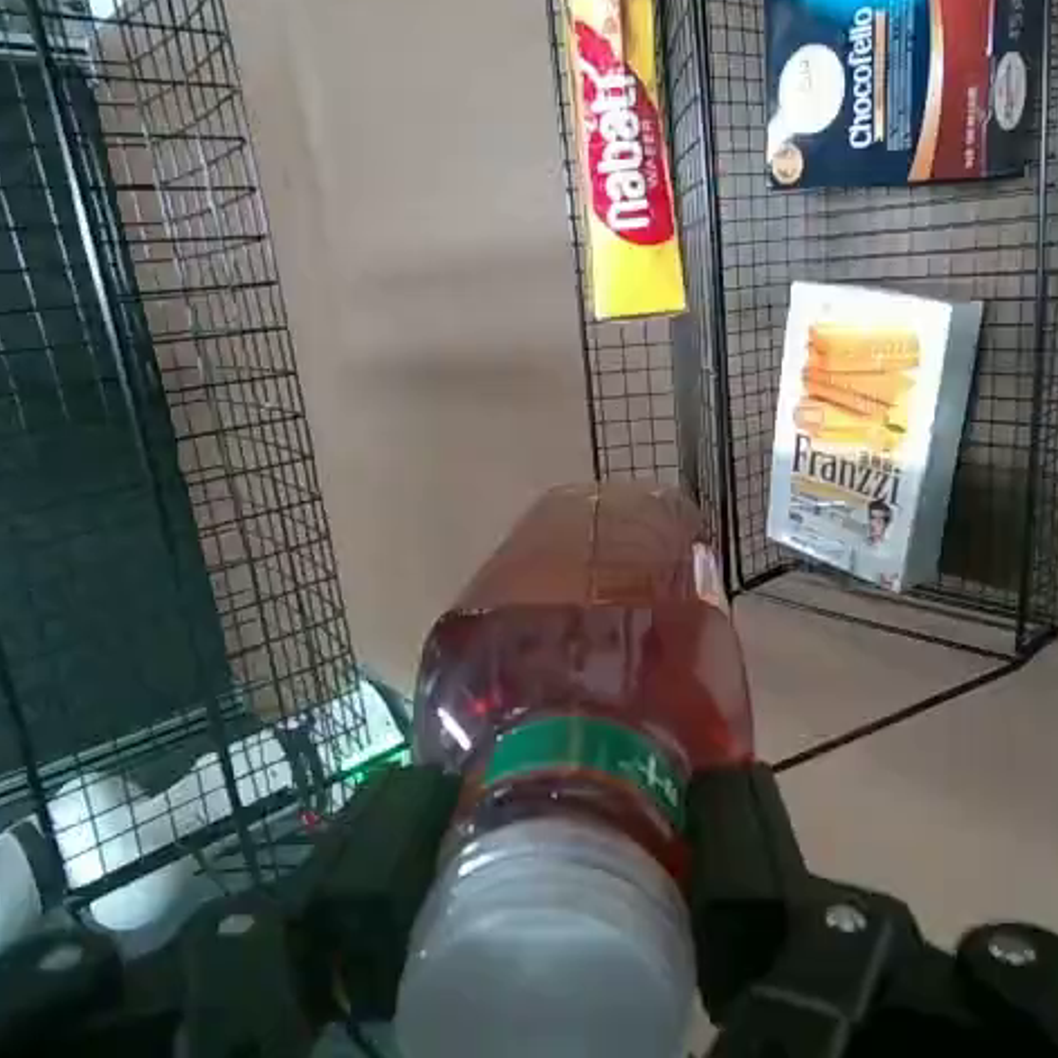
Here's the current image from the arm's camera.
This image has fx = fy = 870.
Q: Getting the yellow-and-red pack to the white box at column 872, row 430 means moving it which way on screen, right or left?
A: right
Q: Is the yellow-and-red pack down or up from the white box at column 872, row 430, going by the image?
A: up
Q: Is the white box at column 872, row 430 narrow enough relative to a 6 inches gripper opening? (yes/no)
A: yes
